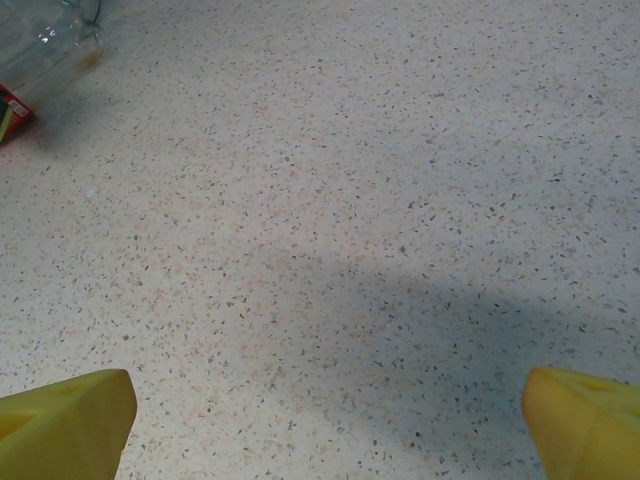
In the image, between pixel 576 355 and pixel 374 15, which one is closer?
pixel 576 355

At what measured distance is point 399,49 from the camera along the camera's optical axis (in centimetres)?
31.6

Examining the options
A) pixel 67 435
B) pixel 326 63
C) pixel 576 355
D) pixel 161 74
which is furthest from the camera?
pixel 161 74

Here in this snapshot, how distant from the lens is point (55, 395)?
7.6 cm

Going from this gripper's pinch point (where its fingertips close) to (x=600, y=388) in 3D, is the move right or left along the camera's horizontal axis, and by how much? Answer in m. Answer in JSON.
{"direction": "right", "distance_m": 0.054}

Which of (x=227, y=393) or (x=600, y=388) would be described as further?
(x=227, y=393)

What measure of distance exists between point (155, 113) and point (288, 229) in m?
0.186

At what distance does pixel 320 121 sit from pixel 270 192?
7.0cm

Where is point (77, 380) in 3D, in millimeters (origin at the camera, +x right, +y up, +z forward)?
(-53, -30, 84)

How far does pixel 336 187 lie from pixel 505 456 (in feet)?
0.584

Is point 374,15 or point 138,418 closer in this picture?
point 138,418

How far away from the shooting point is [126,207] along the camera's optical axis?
0.299 m

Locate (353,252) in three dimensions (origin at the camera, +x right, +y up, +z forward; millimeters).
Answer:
(20, -5, 240)

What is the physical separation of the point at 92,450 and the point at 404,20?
1.195ft

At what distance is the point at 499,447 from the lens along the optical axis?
178 millimetres

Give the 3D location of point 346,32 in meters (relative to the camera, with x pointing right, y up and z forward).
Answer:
(0.022, 0.185, 0.341)

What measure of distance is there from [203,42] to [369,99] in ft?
0.638

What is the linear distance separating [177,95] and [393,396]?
308 mm

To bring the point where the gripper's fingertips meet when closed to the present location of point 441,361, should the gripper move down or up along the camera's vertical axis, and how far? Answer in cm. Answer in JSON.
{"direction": "down", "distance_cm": 2.6}

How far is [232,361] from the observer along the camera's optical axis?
224mm

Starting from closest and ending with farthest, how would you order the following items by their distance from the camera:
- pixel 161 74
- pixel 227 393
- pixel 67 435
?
pixel 67 435, pixel 227 393, pixel 161 74

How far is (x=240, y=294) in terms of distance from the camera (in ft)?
0.799

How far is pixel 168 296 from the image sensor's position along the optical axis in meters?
0.254

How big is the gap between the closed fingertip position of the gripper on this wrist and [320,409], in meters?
0.121

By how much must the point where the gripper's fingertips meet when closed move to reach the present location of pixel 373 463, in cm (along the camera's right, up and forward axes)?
(2.4, -7.0, 9.3)

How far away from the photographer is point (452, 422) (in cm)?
18.7

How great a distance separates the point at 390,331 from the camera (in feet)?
0.700
